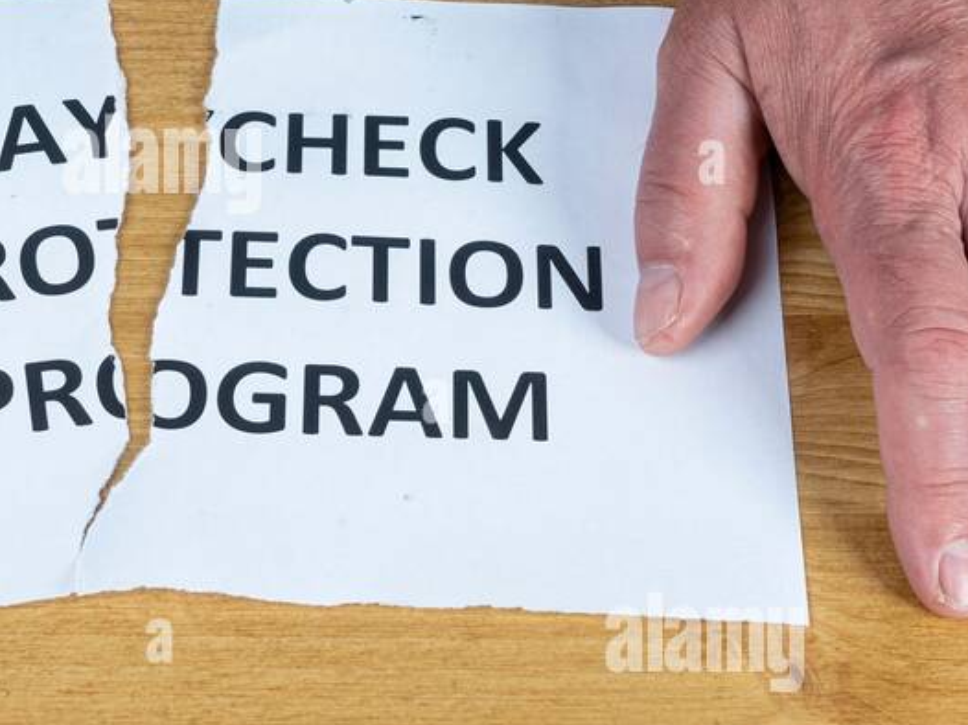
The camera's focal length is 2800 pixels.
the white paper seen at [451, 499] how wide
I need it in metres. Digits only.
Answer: 0.143
